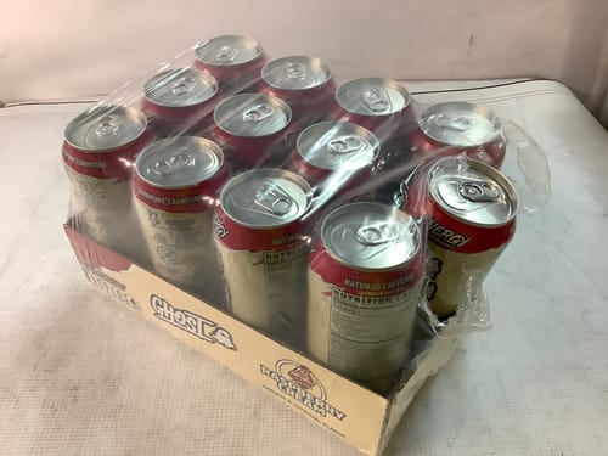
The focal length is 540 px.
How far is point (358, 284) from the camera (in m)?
0.317
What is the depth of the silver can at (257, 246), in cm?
37.2
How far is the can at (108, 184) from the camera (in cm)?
42.2
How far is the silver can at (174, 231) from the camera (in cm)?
39.6
